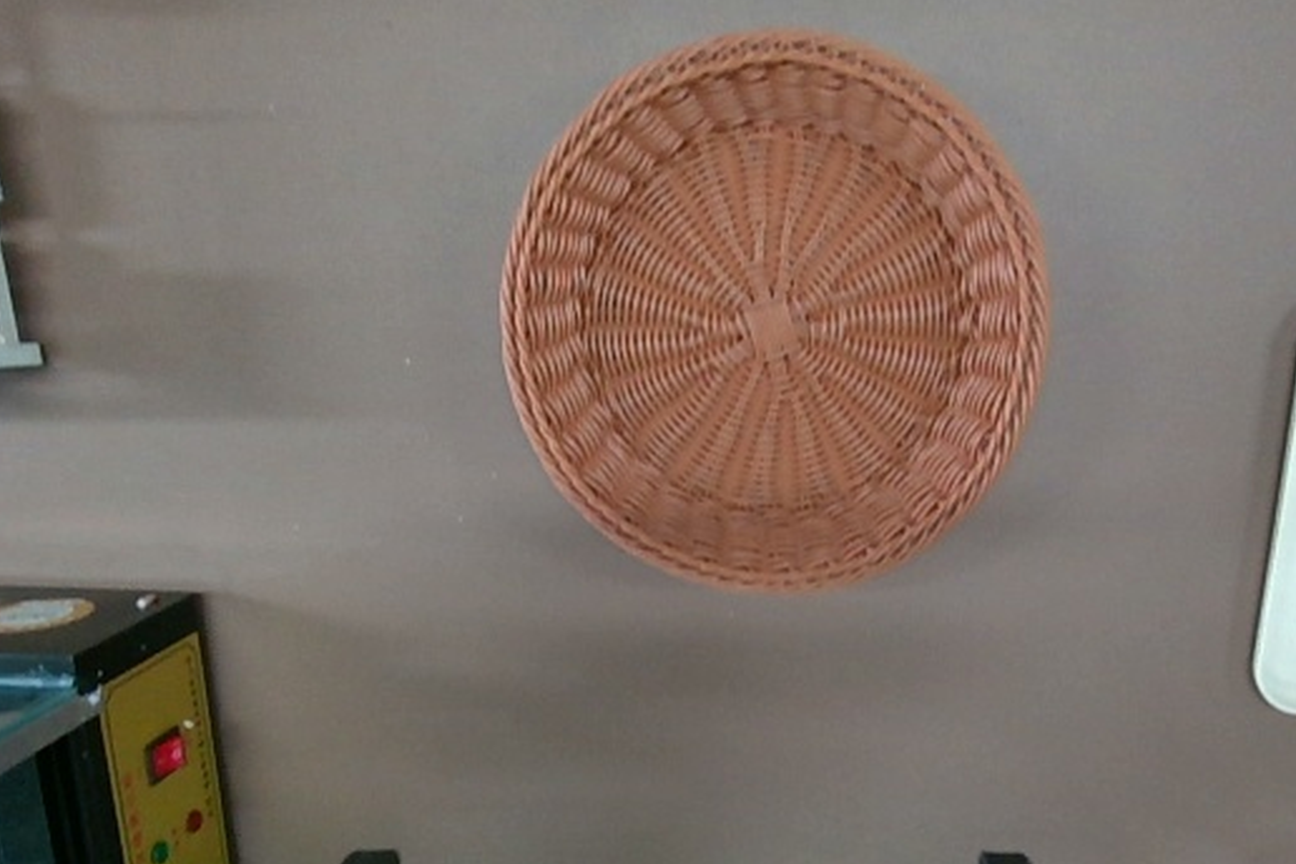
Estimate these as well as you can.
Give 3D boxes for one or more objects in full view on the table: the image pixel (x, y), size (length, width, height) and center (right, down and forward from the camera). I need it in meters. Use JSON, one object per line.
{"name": "round wicker basket", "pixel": [774, 307], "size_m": [0.285, 0.282, 0.058], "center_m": [0.070, -0.058, 0.556]}

